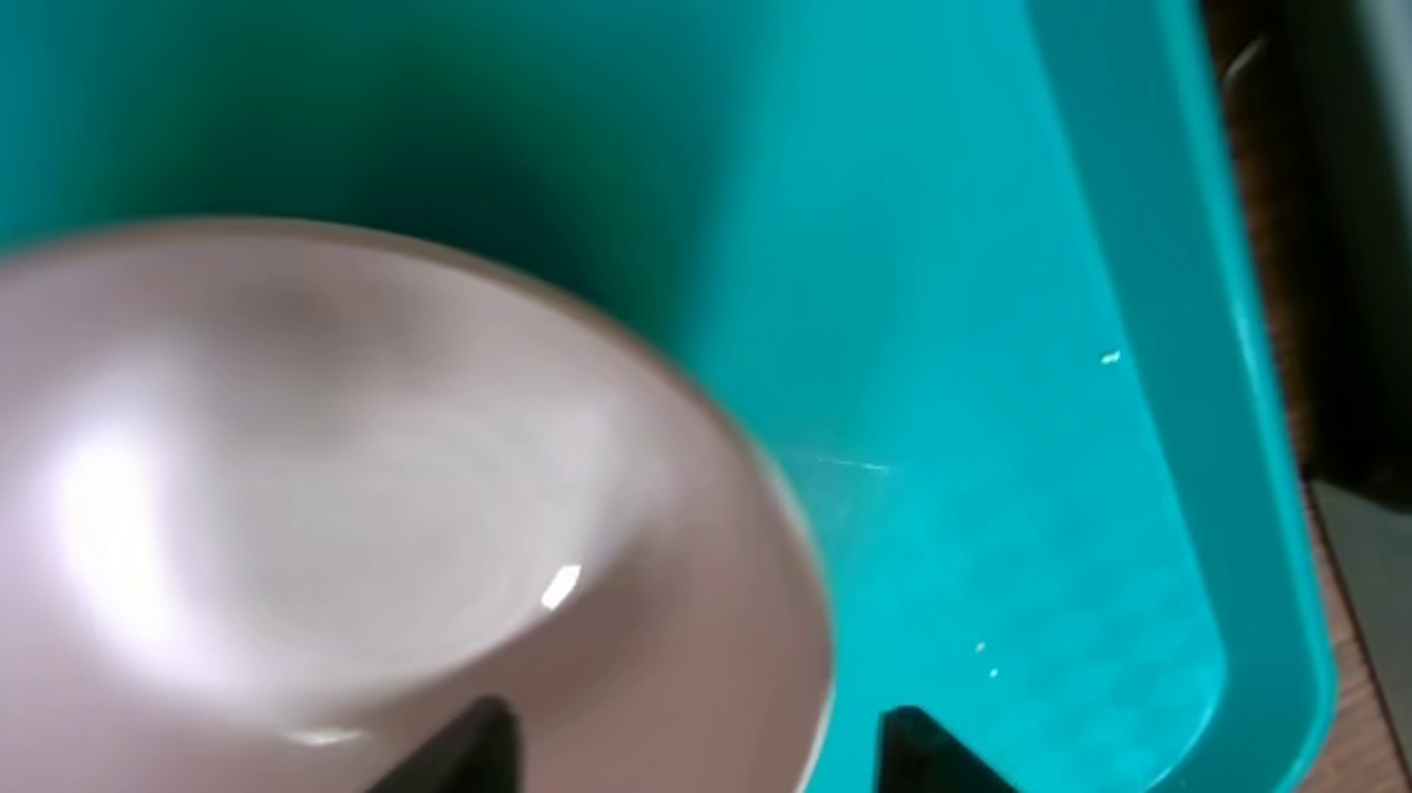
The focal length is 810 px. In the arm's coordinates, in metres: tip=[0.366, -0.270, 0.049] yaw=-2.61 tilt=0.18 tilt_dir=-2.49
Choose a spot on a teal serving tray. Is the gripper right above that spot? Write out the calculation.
Teal serving tray: at (884, 198)
Going straight down, the gripper lands at: (654, 574)
Offset right in the picture ≈ 0.039 m
Offset up in the picture ≈ 0.055 m
Picture right, in the arm's axes = (cos(yaw), sin(yaw)) = (cos(-2.61), sin(-2.61)) = (-0.862, -0.507)
Picture up, in the arm's axes = (-sin(yaw), cos(yaw)) = (0.507, -0.862)
Move = offset right × picture right + offset up × picture up = 0.039 × (-0.862, -0.507) + 0.055 × (0.507, -0.862) = (-0.006, -0.067) m
New position = tip + move = (0.366, -0.270) + (-0.006, -0.067) = (0.360, -0.337) m
Length of the move = √((-0.006)² + (-0.067)²) = 0.067 m
Lined up (within 0.02 m)? 0.067 ≥ 0.02, so no
